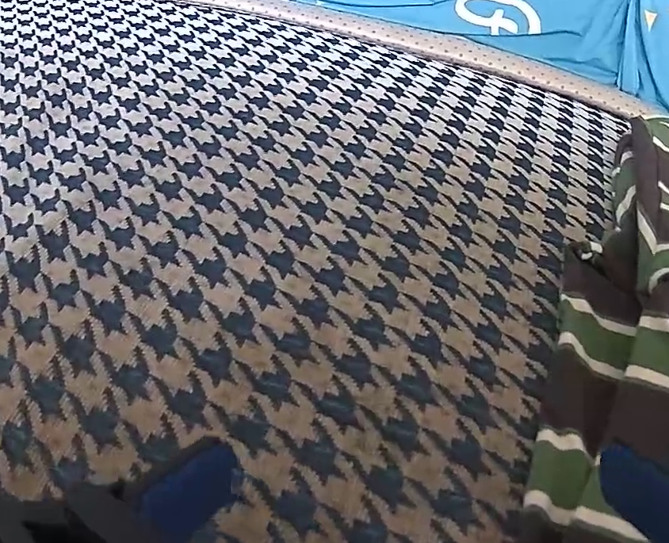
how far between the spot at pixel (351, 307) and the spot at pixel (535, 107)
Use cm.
27.4
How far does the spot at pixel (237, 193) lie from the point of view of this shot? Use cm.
30.3
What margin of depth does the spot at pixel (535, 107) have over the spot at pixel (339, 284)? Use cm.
16.9
